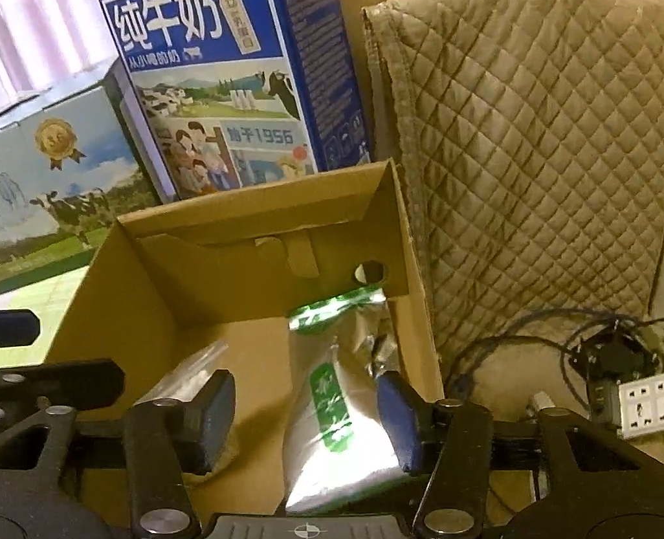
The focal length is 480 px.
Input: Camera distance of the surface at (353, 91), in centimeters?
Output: 45.3 centimeters
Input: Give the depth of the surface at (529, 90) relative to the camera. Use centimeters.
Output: 47.9 centimeters
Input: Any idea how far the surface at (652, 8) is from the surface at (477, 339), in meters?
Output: 0.530 meters
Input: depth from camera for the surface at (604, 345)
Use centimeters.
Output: 65.5 centimeters
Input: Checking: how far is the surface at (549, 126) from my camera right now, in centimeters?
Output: 51.5 centimeters
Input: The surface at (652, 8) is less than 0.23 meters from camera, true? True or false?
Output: false
